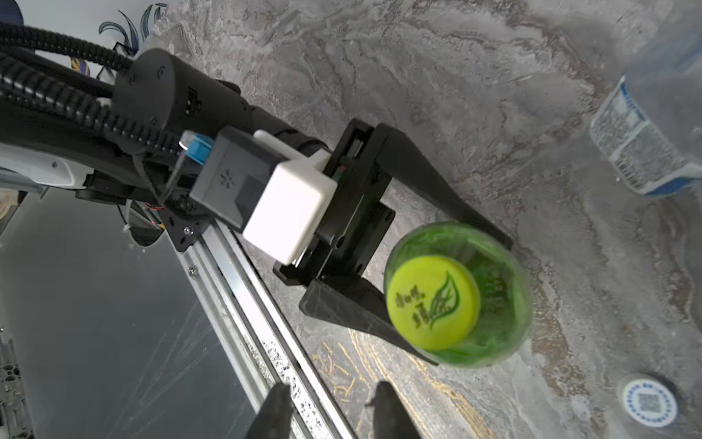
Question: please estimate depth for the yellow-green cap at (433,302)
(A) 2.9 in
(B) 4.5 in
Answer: (B)

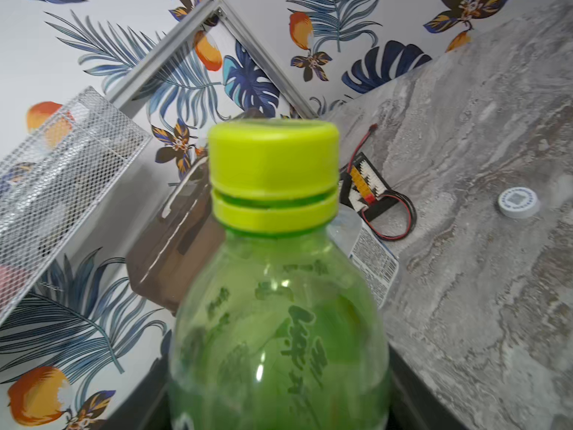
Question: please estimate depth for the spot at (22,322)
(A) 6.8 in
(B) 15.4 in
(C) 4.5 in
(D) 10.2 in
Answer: (B)

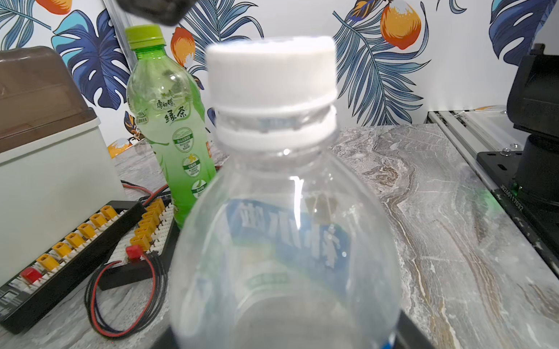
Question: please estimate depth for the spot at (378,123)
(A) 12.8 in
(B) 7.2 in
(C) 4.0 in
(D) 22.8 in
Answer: (D)

